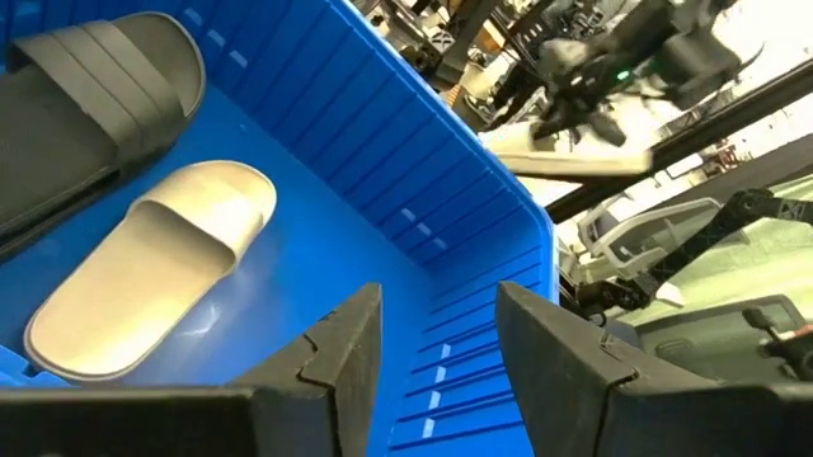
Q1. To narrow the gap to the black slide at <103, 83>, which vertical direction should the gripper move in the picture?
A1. Up.

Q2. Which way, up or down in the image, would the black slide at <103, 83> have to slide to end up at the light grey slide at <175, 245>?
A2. Down.

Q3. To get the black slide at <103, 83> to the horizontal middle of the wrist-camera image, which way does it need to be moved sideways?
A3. Right.

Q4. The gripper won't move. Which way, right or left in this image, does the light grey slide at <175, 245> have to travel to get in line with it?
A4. Right.

